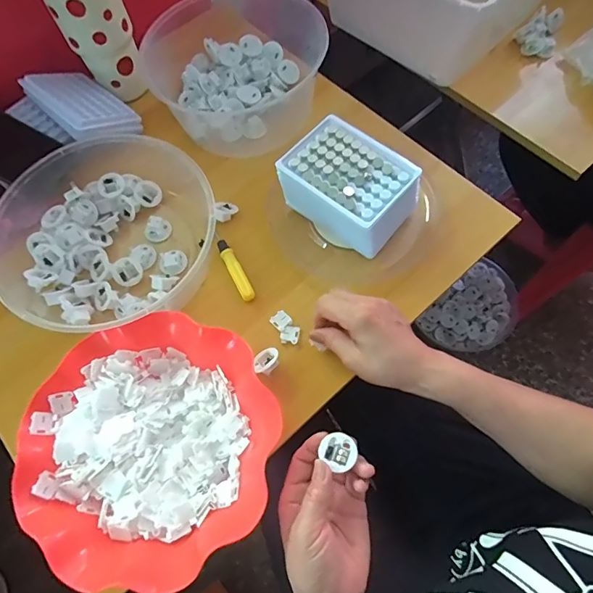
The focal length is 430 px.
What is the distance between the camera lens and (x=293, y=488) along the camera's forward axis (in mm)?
384

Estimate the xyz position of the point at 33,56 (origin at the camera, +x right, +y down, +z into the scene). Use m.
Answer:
(-0.386, -0.353, 0.633)

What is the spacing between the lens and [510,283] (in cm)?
100.2

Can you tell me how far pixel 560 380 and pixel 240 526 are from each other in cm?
93.2

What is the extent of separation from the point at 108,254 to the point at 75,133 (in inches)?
6.21

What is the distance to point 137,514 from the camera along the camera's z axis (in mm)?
371

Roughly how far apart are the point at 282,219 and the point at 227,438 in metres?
0.258

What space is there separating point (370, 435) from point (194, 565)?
24.8cm

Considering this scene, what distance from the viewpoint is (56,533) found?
38.7cm

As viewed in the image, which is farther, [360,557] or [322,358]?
[322,358]

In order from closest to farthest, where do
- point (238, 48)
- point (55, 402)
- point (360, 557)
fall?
point (360, 557) < point (55, 402) < point (238, 48)

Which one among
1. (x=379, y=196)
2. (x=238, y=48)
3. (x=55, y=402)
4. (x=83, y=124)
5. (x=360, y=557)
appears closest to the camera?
(x=360, y=557)

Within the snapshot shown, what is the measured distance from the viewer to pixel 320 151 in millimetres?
473

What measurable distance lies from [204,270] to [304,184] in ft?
0.501

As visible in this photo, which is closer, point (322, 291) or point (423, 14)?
point (322, 291)

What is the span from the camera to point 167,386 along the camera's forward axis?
431mm

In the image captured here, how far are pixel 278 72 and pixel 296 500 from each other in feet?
1.794

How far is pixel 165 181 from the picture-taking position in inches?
21.55

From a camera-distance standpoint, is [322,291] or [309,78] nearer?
[322,291]

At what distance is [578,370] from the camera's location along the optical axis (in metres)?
1.008

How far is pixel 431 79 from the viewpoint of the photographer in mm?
658

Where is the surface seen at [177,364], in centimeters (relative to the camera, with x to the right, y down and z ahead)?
(-12.2, 6.9, 44.0)

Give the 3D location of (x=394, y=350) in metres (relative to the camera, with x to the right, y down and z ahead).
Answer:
(0.088, 0.048, 0.386)
